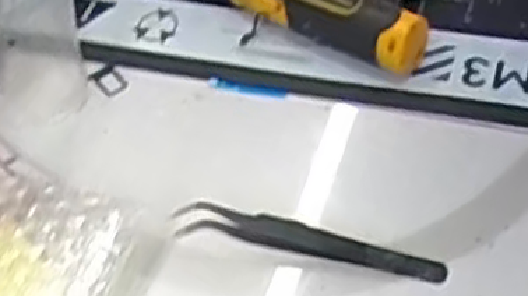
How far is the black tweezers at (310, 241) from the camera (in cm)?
41.2
